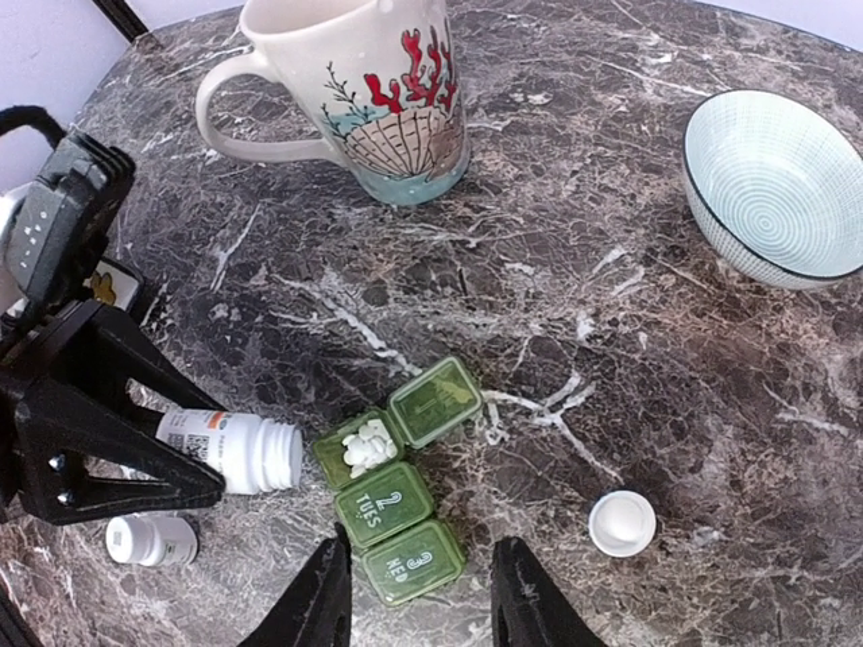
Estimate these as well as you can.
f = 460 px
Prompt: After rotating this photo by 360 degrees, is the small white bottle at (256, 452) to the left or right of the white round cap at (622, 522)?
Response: left

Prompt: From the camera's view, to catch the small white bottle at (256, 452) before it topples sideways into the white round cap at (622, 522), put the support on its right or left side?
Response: right

